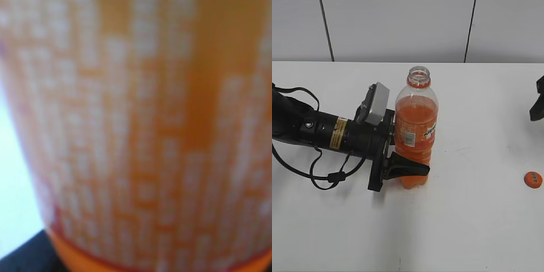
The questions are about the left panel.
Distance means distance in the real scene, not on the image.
Euclidean the spot at pixel (17, 185)–the spot at pixel (23, 213): 2.7 cm
the spot at pixel (10, 235) range from camera: 18.2 cm
the spot at pixel (17, 185) observed depth: 21.1 cm
